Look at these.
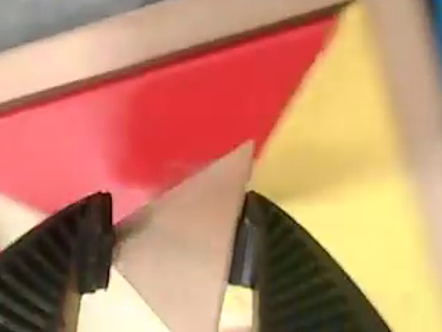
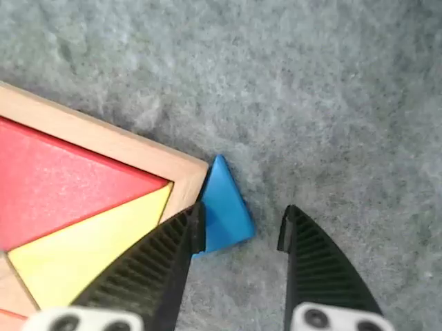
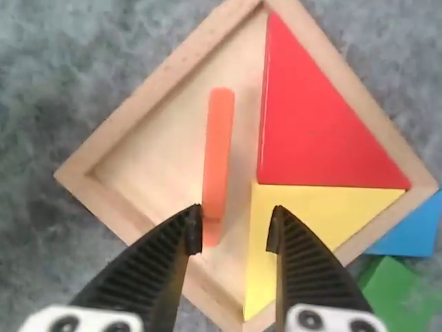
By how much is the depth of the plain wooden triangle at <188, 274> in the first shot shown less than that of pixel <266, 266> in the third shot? 3.7 cm
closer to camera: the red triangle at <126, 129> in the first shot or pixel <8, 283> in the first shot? Pixel <8, 283> in the first shot
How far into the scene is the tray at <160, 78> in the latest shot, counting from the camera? 13.1 cm
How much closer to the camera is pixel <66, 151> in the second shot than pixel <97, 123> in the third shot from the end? 2.0 cm
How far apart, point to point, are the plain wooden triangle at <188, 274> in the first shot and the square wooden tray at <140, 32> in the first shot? 4.9 cm
